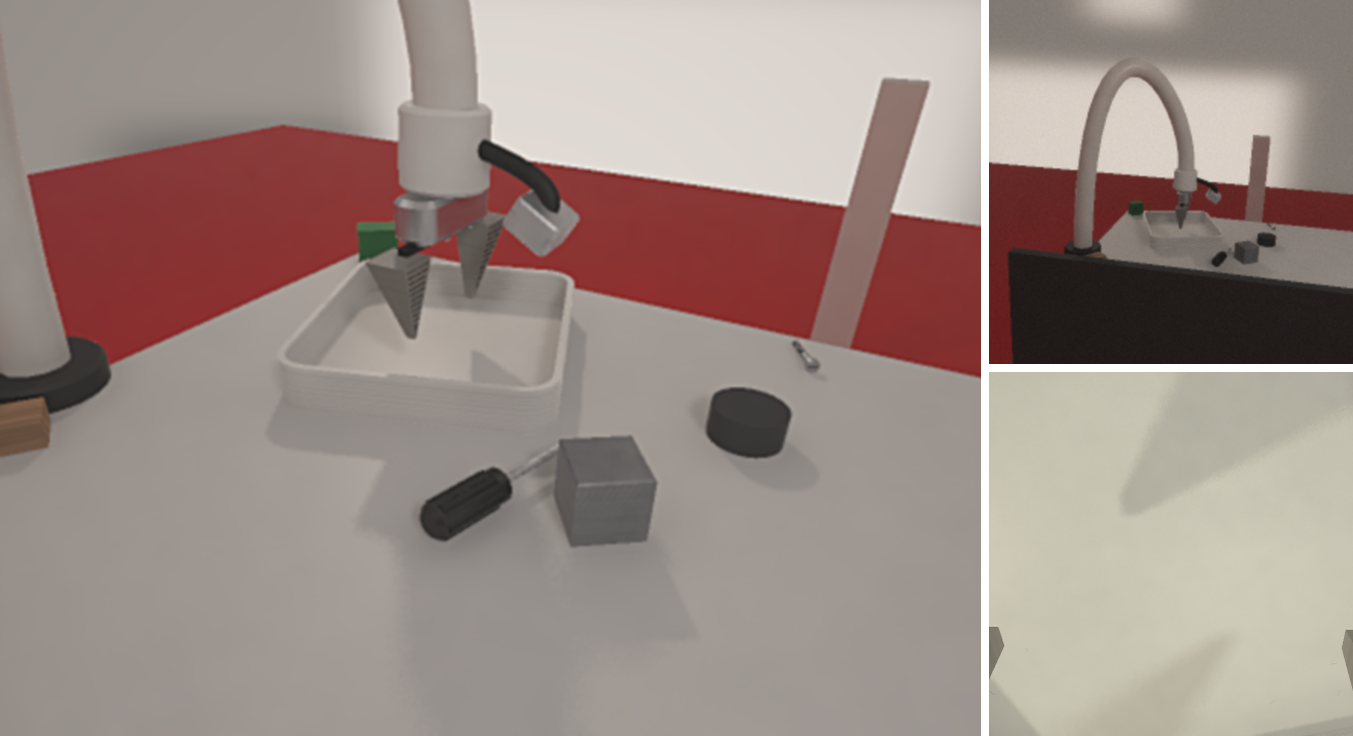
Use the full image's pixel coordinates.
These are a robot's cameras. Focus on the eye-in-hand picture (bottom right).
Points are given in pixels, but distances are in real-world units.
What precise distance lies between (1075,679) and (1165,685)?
0.034 meters

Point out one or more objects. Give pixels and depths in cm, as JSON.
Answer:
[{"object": "tray", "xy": [1219, 543], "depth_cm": 12.9}]

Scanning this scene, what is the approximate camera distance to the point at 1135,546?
132 mm

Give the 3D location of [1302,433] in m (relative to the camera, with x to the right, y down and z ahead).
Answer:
(0.035, -0.032, 0.109)

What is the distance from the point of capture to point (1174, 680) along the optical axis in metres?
0.162

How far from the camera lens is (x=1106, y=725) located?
178 mm

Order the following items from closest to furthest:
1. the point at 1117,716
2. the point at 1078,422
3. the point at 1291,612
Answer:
1. the point at 1078,422
2. the point at 1291,612
3. the point at 1117,716

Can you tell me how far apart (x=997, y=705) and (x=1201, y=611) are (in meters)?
0.094

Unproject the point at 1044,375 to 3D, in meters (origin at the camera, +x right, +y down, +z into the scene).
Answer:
(-0.031, -0.044, 0.108)

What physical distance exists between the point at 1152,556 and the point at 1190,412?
0.150 feet

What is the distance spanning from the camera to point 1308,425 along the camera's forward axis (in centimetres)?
10.8

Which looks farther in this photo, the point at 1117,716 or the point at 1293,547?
the point at 1117,716

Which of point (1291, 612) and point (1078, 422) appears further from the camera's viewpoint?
point (1291, 612)

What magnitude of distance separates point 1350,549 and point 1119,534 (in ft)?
0.234

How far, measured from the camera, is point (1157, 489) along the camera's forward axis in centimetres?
12.1

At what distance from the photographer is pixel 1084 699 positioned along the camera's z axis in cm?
17.0

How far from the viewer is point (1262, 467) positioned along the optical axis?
0.115m

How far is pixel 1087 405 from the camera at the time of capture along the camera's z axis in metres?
0.111
